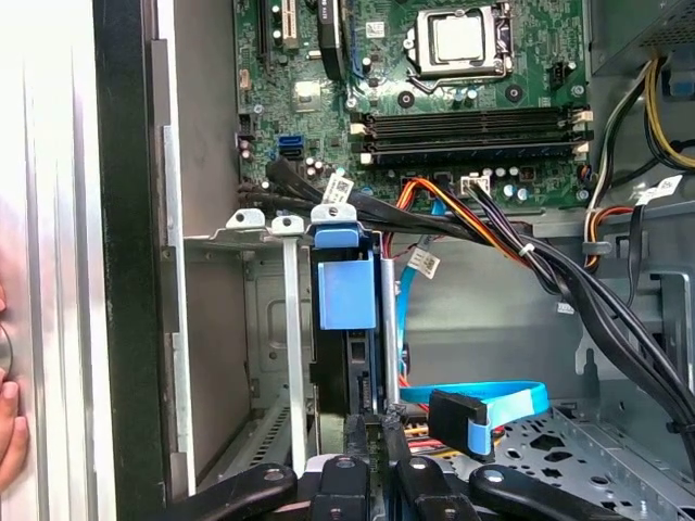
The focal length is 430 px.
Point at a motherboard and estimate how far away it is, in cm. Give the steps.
Pixel: (457, 92)
Edges: (238, 104), (588, 104)
Apparent size = 588 − 238 = 350 px
Actual size ≈ 24.4 cm
Depth = focal length × actual size ÷ apparent size = 430 × 24.4 ÷ 350 = 30.0 cm
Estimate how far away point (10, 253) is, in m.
0.337
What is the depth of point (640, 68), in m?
0.292
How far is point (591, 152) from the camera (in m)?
0.298
